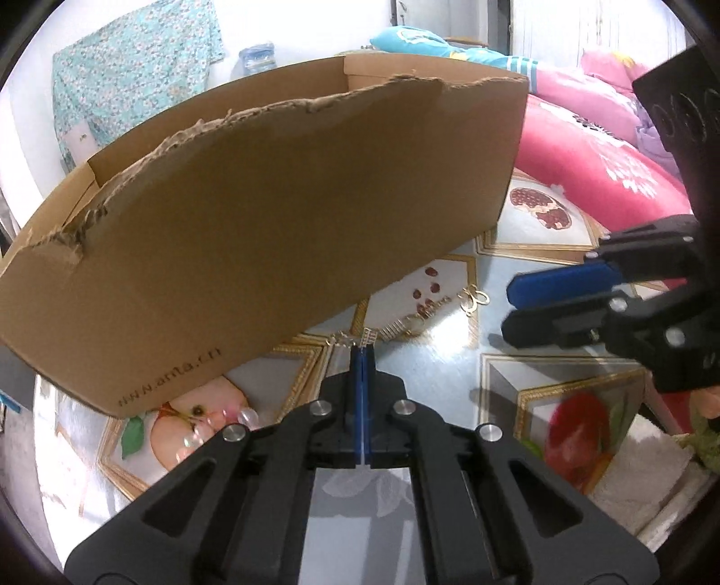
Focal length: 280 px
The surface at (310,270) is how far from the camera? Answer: 12 cm
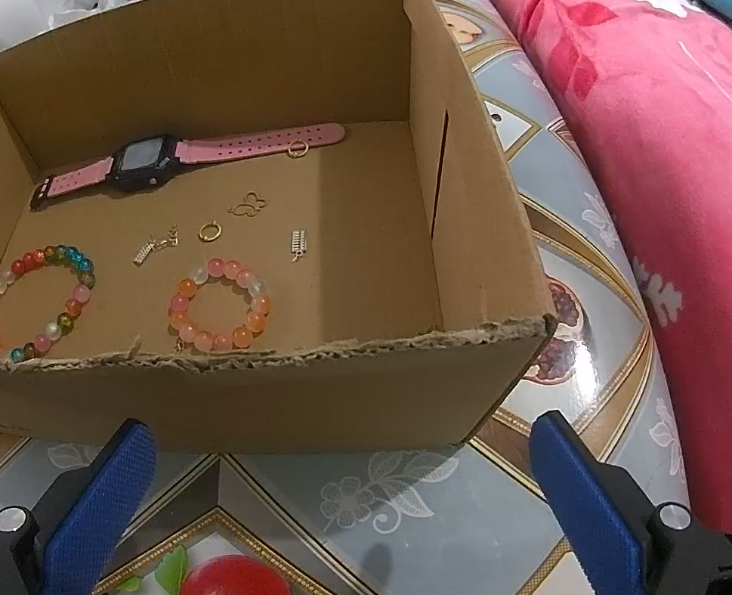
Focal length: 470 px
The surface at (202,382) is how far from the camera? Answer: 11 cm
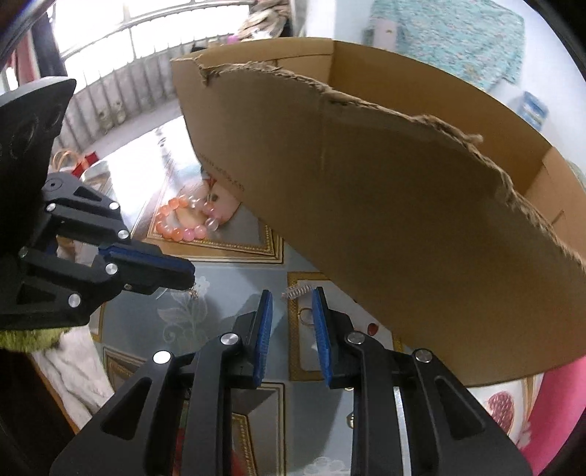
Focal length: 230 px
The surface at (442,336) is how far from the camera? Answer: 8 cm
